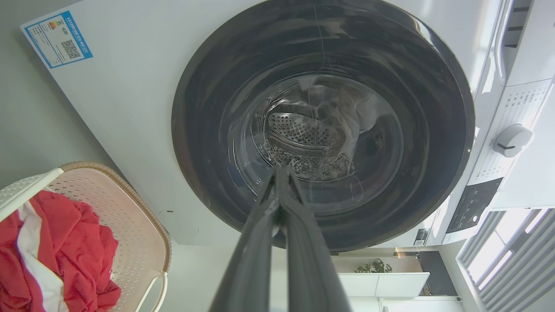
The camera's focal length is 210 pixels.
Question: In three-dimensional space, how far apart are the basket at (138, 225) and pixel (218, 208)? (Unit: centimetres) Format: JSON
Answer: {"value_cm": 16.7}

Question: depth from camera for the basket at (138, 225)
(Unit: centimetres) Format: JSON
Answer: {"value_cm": 42.2}

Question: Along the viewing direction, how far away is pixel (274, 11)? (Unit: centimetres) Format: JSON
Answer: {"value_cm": 24.1}

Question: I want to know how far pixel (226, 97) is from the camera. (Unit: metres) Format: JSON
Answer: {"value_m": 0.316}

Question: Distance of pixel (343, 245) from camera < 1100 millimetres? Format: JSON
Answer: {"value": true}

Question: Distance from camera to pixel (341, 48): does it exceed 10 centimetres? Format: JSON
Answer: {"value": true}

